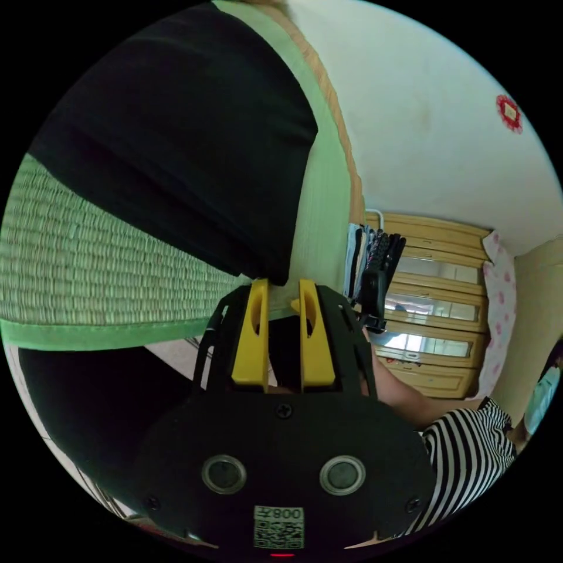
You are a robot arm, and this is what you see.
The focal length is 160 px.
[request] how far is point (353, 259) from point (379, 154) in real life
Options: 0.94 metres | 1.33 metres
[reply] 0.94 metres
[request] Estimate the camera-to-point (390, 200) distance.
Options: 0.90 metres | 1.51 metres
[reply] 1.51 metres
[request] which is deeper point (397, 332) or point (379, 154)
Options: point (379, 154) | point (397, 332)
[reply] point (397, 332)
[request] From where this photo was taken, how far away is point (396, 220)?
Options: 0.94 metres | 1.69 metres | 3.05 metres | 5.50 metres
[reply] 1.69 metres
